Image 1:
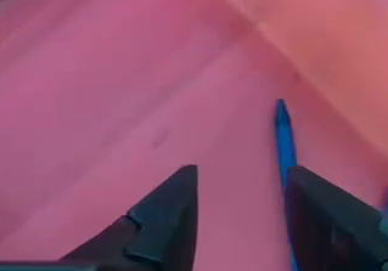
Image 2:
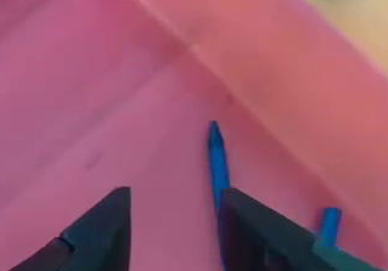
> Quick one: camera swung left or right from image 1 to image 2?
right
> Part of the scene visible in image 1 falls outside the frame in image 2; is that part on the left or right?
left
